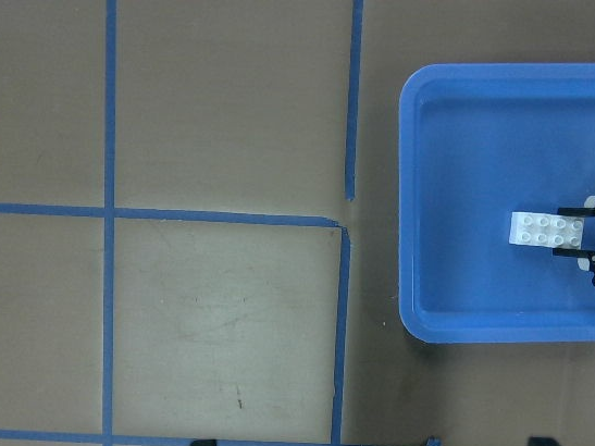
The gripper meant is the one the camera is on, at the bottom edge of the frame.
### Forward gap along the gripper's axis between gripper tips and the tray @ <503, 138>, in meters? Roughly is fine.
0.37

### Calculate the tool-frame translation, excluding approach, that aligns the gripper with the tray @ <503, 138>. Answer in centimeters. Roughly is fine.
right: 15, up: 14

